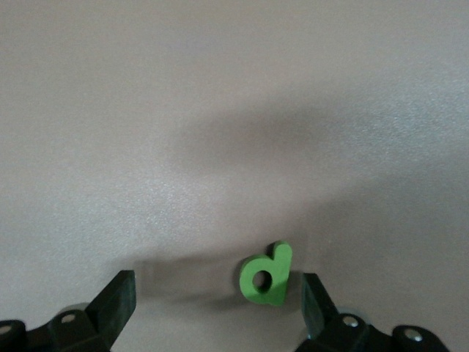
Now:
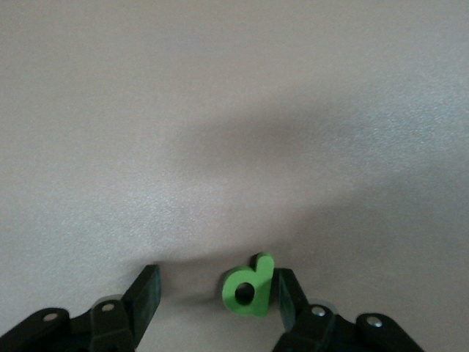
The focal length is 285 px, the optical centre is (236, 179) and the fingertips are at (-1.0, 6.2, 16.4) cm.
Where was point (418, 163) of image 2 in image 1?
[438, 152]
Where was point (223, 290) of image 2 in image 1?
[241, 277]
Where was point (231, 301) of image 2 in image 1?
[248, 289]
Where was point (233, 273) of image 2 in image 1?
[250, 262]
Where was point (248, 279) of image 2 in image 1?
[265, 268]
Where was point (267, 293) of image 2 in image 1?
[284, 281]
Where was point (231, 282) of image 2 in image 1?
[249, 270]
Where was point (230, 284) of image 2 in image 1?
[247, 273]
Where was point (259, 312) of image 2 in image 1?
[276, 300]
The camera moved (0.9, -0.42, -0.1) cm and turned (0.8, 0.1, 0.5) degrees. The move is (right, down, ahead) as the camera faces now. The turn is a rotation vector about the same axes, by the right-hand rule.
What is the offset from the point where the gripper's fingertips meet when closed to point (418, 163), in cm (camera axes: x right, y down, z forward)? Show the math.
In image 1: (438, 152)
Lens distortion: small
Without the rotation = (438, 152) rotated by (-0.8, -0.1, -0.5) degrees = (437, 154)
Disparity in x = 437 - 418 = 19 px
Pixels from centre = 437 - 236 = 201 px
Depth = (focal length * move right - pixels from centre * move ahead) / disparity = (285 * 0.9 - 201 * (-0.1)) / 19 = (256.5 - (-20.1)) / 19 = 276.6 / 19 = 14.6 cm
Right of the camera = (x - centre x) * depth / focal length = (418 - 236) * 14.6 / 285 = 9.3 cm
Down from the camera = (y - centre y) * depth / focal length = (163 - 179) * 14.6 / 285 = -0.8 cm
From the fingertips = (right, down, depth) - fingertips = (9.3, -0.8, 14.6) - (-1.0, 6.2, 16.4) = (10.3, -7.0, -1.8) cm
Is that point where the fingertips would close? no
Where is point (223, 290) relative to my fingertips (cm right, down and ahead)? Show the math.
In image 1: (241, 277)
Lens distortion: small
Without the rotation = (241, 277) rotated by (-0.8, -0.1, -0.5) degrees = (241, 281)
Disparity in x = 241 - 223 = 18 px
Pixels from centre = 241 - 236 = 5 px
Depth = (focal length * move right - pixels from centre * move ahead) / disparity = (285 * 0.9 - 5 * (-0.1)) / 18 = (256.5 - (-0.5)) / 18 = 257 / 18 = 14.3 cm
Right of the camera = (x - centre x) * depth / focal length = (223 - 236) * 14.3 / 285 = -0.7 cm
Down from the camera = (y - centre y) * depth / focal length = (290 - 179) * 14.3 / 285 = 5.6 cm
From the fingertips = (right, down, depth) - fingertips = (-0.7, 5.6, 14.3) - (-1.0, 6.2, 16.4) = (0.3, -0.6, -2.1) cm
Is that point where the fingertips would close? yes
